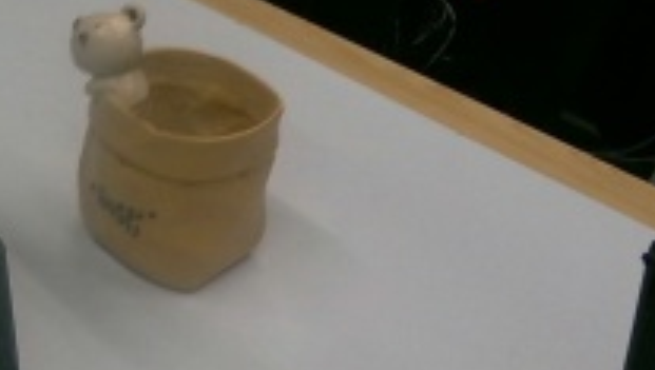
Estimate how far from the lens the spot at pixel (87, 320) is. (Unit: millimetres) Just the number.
263
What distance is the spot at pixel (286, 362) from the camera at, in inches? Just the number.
10.5
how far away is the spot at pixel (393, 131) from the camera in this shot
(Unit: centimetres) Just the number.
44.3
